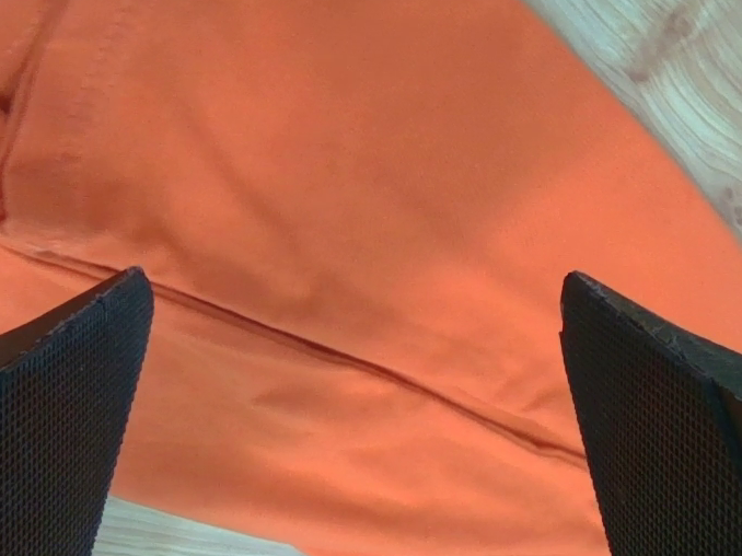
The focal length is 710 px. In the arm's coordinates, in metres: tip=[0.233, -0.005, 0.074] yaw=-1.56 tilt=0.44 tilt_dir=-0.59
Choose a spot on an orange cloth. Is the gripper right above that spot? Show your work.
Orange cloth: at (247, 101)
Going straight down, the gripper lands at: (295, 144)
Error right in the image ~ -0.012 m
Error up in the image ~ 0.015 m
Image right, in the arm's axes = (cos(yaw), sin(yaw)) = (cos(-1.56), sin(-1.56)) = (0.011, -1.000)
Image up, in the arm's axes = (-sin(yaw), cos(yaw)) = (1.000, 0.011)
Move = error right * image right + error up * image up = -0.012 * (0.011, -1.000) + 0.015 * (1.000, 0.011) = (0.015, 0.012) m
Goal = tip + move = (0.233, -0.005) + (0.015, 0.012) = (0.248, 0.007) m
Distance to move = sqrt(0.015**2 + 0.012**2) = 0.019 m
Lined up (within 0.02 m)? 0.019 < 0.02, so yes
